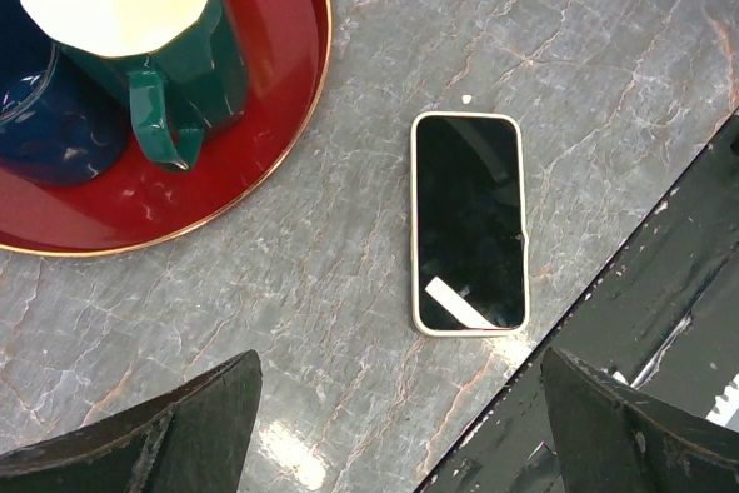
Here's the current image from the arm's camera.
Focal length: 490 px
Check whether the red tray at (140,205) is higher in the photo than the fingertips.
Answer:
yes
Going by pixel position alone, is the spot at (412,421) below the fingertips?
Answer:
yes
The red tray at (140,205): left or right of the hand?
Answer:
left
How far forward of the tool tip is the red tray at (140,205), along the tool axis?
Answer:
~6.6 in
